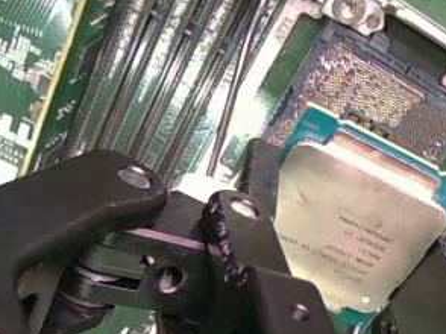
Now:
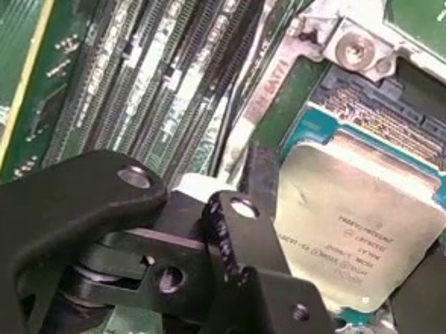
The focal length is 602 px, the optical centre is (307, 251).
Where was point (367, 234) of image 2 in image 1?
moved
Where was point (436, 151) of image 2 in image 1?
[419, 97]
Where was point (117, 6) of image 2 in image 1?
out of view
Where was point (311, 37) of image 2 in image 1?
out of view
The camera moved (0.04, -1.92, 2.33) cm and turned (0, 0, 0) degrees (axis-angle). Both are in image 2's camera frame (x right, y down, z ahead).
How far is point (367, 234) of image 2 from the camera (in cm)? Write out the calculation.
Same point in image 1: it moved, so can't triangulate
Estimated depth ≈ 14.7 cm
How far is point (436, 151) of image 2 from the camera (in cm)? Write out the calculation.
Same point in image 1: (419, 97)
Lens distortion: small
Corrected for the turn = (419, 97) rotated by (0, 0, 0) degrees = (419, 97)
Disparity in y = 97 - 151 = -54 px
Pixels from centre = 97 - 251 = -154 px
Depth = (focal length * move down - pixels from centre * move ahead) / disparity = (602 * (-1.92) - (-154) * 2.33) / (-54) = (-1155.84 - (-358.82)) / (-54) = -797.02 / (-54) = 14.8 cm
